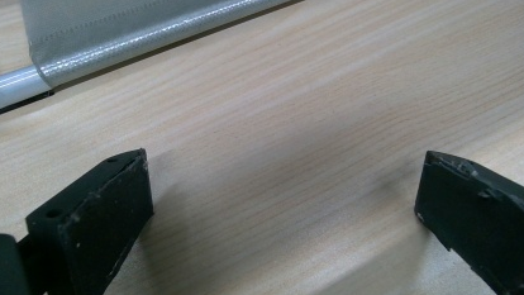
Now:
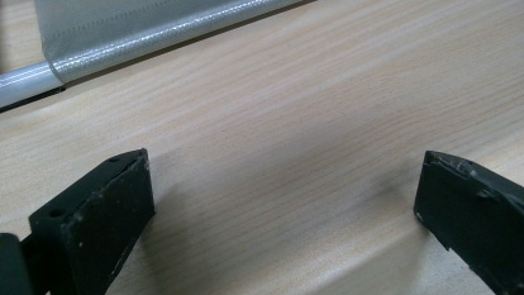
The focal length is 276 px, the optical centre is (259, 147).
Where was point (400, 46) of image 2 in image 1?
[390, 43]
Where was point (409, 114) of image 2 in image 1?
[400, 111]
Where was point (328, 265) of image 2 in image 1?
[322, 264]
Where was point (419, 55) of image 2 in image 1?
[409, 52]
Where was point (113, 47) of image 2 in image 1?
[102, 50]
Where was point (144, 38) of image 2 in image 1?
[133, 40]
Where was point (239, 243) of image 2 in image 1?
[233, 245]
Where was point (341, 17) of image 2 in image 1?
[331, 15]
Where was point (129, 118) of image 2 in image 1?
[120, 121]
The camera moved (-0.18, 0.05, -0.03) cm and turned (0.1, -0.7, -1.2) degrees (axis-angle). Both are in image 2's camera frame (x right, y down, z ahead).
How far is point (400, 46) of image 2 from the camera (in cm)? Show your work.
Same point in image 1: (390, 43)
Lens distortion: small
Without the rotation = (390, 43) rotated by (-0.1, 0.7, 1.2) degrees = (396, 46)
Shift in x = 396 − 400 = -4 px, too small to triangulate
Depth by eye ≈ 13.4 cm
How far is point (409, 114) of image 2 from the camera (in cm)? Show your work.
Same point in image 1: (400, 111)
Lens distortion: small
Without the rotation = (400, 111) rotated by (-0.1, 0.7, 1.2) degrees = (405, 114)
Shift in x = 405 − 409 = -4 px, too small to triangulate
Depth by eye ≈ 11.8 cm
